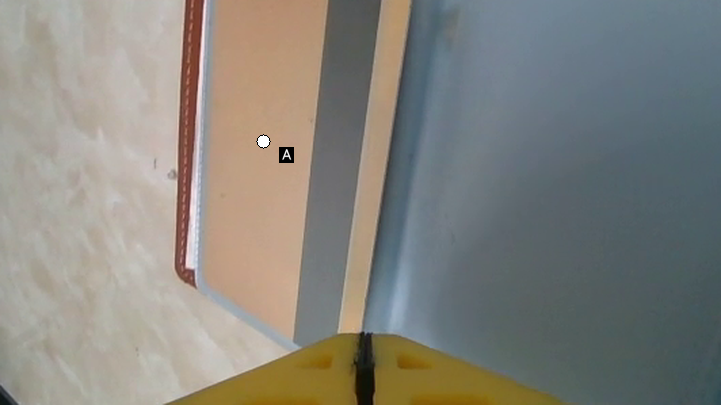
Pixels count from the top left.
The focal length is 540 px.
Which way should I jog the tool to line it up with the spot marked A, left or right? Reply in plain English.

With the gripper as reference, the spot marked A sits to the left.

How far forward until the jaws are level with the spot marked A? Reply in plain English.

The approach-axis offset between the TCP and the spot marked A is 0.046 m.

